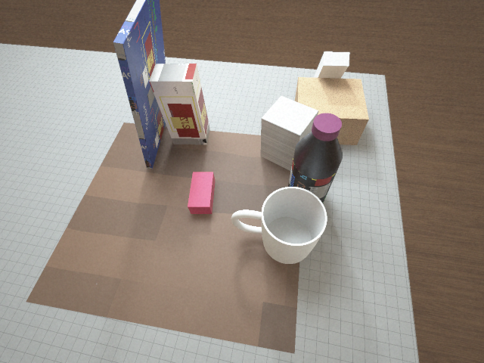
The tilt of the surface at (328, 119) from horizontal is 0 deg.
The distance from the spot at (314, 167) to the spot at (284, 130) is 9.8 cm.
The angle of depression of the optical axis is 57 deg.
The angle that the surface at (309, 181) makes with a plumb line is 0 deg.
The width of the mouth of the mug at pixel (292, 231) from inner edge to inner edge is 7.4 cm.
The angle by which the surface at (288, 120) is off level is 0 deg.
